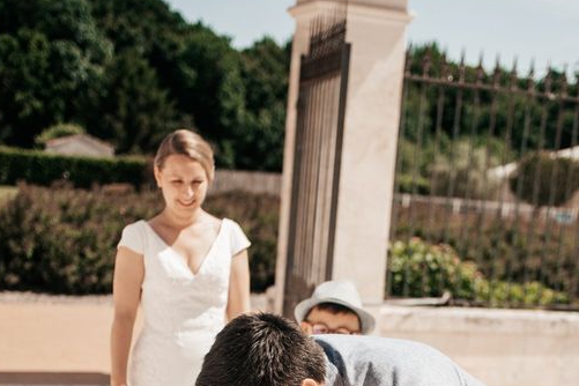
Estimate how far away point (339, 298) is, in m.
3.15
